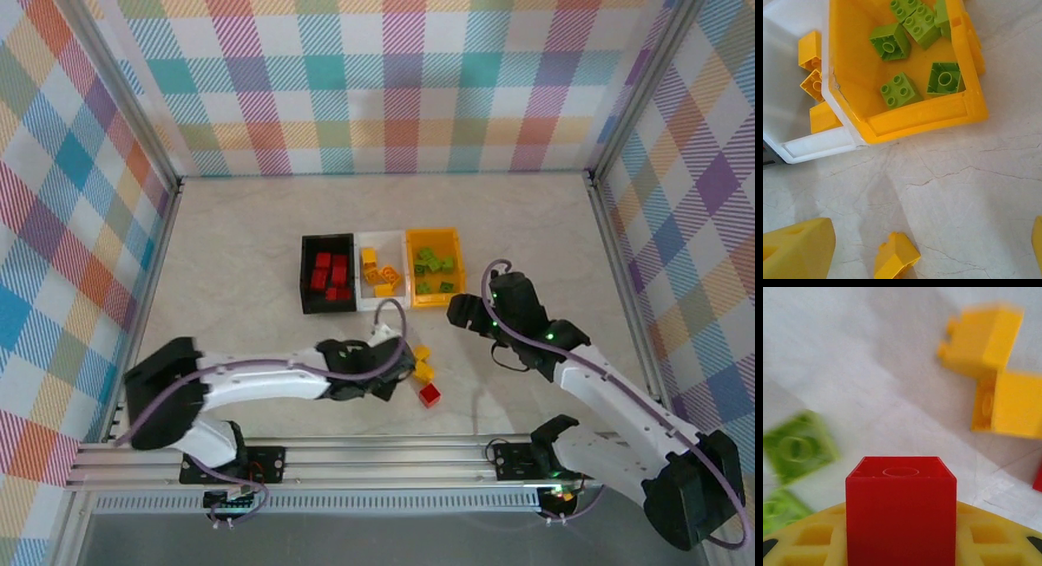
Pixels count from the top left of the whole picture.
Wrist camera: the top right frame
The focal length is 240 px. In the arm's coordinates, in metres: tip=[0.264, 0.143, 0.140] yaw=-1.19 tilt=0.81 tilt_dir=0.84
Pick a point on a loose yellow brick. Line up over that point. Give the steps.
Loose yellow brick: at (895, 258)
Where the gripper would land: (996, 212)
Gap right in the image ~ -0.082 m
Gap up in the image ~ -0.037 m
Image right, in the arm's axes = (cos(yaw), sin(yaw)) = (cos(-1.19), sin(-1.19)) = (0.372, -0.928)
Image up, in the arm's axes = (-sin(yaw), cos(yaw)) = (0.928, 0.372)
Move = gap right * image right + gap up * image up = -0.082 * (0.372, -0.928) + (-0.037) * (0.928, 0.372) = (-0.065, 0.062) m
Target = tip + move = (0.264, 0.143) + (-0.065, 0.062) = (0.199, 0.205) m
Length of the move = sqrt((-0.065)**2 + 0.062**2) = 0.090 m
Already lined up (within 0.02 m)? 0.090 >= 0.02, so no
